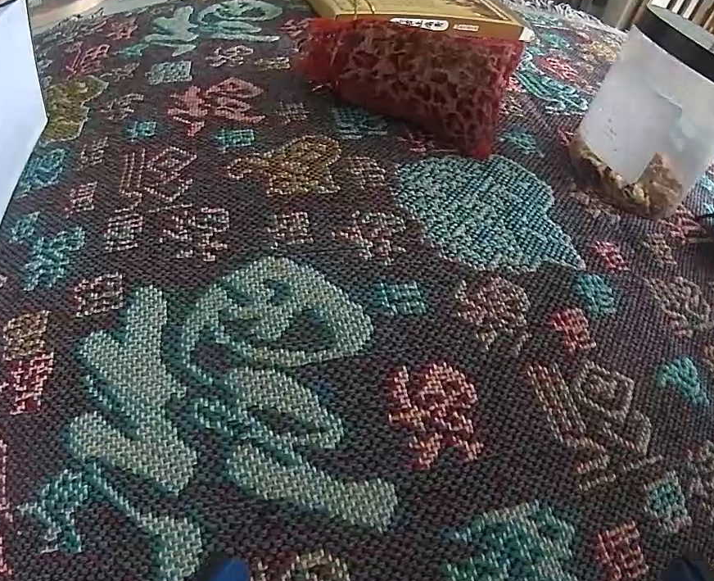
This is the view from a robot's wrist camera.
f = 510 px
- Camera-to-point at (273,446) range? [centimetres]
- 16.5 cm
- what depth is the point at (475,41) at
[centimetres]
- 26.6 cm
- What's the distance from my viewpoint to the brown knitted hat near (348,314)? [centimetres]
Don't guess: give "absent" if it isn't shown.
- absent
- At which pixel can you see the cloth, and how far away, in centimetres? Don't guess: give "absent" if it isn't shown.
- (298,376), 18.3 cm
